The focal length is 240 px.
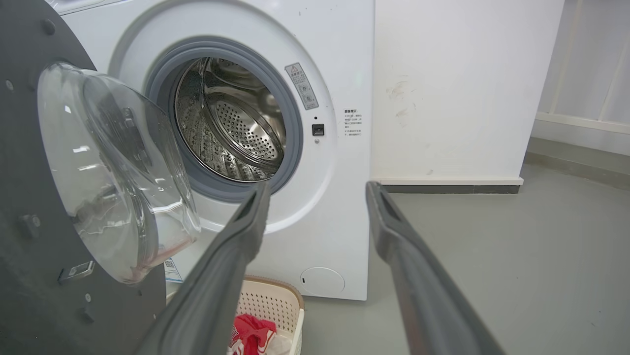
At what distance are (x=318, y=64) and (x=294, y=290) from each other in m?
0.459

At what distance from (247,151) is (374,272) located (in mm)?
615

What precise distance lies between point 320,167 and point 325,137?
2.49 inches

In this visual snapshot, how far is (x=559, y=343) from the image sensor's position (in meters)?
0.511

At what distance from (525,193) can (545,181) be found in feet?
0.609

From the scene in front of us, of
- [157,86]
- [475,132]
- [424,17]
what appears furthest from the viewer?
[475,132]

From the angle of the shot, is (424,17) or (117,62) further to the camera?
(424,17)

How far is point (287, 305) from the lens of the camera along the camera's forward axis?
0.566 m

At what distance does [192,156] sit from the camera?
1.999 feet

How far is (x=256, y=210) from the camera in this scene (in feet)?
0.305

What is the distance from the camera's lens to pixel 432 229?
900mm

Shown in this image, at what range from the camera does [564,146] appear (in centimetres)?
126.3

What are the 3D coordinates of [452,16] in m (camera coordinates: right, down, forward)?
(0.485, -0.545, 0.817)

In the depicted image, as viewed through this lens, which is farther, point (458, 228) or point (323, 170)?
point (458, 228)

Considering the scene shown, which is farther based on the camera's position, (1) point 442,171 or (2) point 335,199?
(1) point 442,171

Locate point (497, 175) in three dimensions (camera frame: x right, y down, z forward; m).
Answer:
(0.800, 0.004, 1.028)

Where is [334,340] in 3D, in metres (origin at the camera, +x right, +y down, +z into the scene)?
(0.054, 0.401, 0.579)

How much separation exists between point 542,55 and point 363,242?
0.953 m

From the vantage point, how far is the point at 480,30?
82.1cm

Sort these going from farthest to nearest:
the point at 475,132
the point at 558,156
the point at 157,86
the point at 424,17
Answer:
the point at 558,156 > the point at 475,132 > the point at 424,17 > the point at 157,86

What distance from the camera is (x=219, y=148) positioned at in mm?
870

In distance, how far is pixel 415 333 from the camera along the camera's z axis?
0.063m

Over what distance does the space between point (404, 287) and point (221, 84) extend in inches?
35.86
